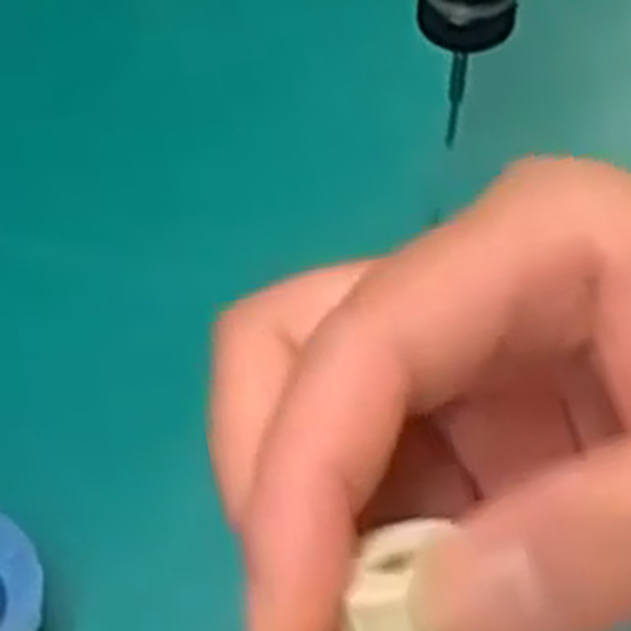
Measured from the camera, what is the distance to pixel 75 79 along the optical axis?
1.544ft

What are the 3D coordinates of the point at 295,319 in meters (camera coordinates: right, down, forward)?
(-0.003, 0.001, 0.221)

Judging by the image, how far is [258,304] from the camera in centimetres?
22.4

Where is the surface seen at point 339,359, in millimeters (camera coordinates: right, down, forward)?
(3, 6, 195)

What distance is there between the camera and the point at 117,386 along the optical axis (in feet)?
1.396

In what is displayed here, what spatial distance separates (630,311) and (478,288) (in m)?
0.022

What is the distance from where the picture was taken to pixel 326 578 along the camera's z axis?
182mm

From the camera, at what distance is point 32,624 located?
31.1 cm

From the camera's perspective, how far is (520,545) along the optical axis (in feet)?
0.576

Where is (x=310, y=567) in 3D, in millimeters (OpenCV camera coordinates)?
(-1, 31, 182)

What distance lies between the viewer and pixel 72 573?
360 millimetres

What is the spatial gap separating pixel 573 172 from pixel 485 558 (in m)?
0.067

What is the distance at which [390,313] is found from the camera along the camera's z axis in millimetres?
199

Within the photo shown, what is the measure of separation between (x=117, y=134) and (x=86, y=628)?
0.180 m

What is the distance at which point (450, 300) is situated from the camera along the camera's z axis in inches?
7.88
